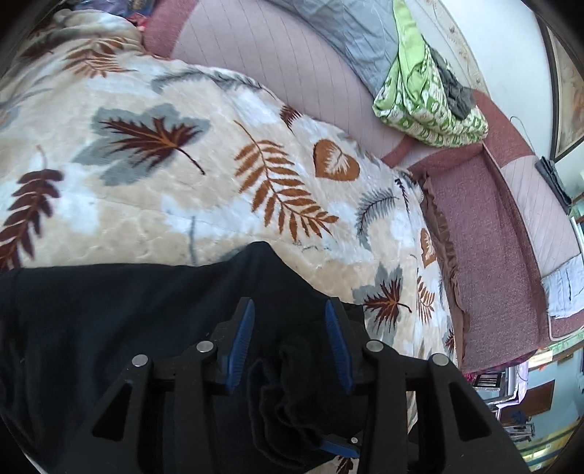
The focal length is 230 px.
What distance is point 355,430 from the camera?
162 mm

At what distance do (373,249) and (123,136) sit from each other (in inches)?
15.08

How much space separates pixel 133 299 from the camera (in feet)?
0.393

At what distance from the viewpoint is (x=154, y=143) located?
18.8 cm

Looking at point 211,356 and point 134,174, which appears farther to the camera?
point 134,174

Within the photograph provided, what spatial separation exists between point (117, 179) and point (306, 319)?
0.222m

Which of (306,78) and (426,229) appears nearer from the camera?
(306,78)

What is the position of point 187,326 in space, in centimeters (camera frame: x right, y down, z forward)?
(-7.2, 5.8, 13.8)

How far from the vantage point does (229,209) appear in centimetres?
22.0

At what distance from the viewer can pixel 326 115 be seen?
0.463m

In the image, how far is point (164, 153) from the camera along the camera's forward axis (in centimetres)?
19.2

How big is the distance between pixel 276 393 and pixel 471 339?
69.7cm

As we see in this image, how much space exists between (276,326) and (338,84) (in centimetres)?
48.5

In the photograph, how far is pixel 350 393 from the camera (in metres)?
0.061

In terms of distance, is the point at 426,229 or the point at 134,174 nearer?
the point at 134,174

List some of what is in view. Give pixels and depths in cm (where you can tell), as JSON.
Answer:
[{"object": "leaf-patterned blanket", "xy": [182, 182], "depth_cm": 19.5}, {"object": "green patterned cloth", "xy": [427, 98], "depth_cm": 33.4}, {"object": "black pants", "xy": [109, 321], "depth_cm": 10.2}, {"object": "pinkish backrest", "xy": [292, 54], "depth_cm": 32.6}, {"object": "grey cushion", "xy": [350, 32]}]

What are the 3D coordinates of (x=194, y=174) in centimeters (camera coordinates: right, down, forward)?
(-9.9, -7.1, 20.7)

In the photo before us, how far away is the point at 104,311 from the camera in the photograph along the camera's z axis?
0.333 ft
